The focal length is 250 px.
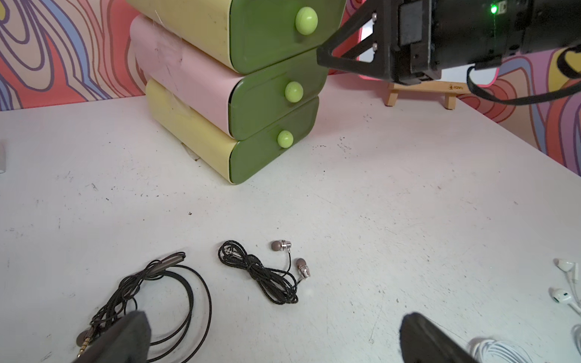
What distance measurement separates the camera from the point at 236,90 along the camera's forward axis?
9.95 inches

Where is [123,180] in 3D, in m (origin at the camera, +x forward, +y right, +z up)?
(0.333, -0.228, 0.001)

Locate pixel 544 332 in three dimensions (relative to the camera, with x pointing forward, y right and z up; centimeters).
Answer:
(28.5, 27.7, -15.5)

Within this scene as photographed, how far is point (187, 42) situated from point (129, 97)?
0.865ft

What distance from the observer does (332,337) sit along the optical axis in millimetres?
246

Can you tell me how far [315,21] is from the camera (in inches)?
10.77

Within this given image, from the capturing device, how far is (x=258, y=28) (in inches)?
9.11

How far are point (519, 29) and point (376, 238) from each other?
231 millimetres

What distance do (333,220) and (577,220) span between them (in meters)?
0.404

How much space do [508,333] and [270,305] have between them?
0.258 metres

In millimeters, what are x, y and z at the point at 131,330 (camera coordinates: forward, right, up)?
(83, -54, -48)

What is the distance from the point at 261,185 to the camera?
36.6 centimetres

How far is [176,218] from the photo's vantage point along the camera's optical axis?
308mm

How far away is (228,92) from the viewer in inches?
10.08

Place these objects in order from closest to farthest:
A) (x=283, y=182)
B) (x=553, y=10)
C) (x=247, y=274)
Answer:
(x=553, y=10) < (x=247, y=274) < (x=283, y=182)

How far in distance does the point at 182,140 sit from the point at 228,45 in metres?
0.196

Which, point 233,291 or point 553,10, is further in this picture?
point 233,291

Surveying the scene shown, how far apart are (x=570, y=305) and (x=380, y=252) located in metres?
0.227

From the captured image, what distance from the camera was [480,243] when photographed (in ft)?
1.164

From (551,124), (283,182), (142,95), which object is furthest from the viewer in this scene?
(551,124)

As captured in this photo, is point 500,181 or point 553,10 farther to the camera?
point 500,181

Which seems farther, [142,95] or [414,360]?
[142,95]

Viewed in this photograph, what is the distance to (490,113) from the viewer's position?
0.673 metres
